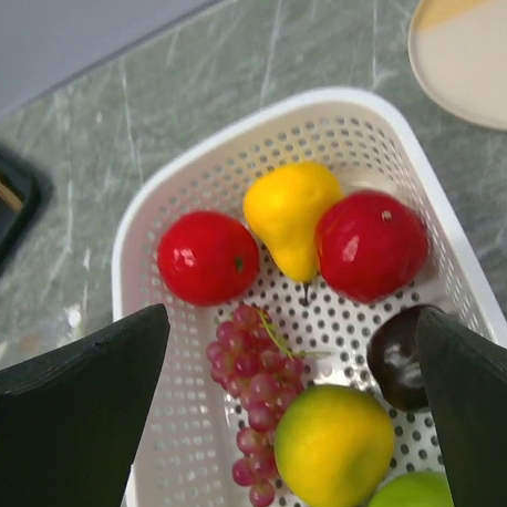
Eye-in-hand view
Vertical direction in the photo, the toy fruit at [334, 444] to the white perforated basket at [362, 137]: up.
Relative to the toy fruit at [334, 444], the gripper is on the left.
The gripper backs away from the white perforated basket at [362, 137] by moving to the left.
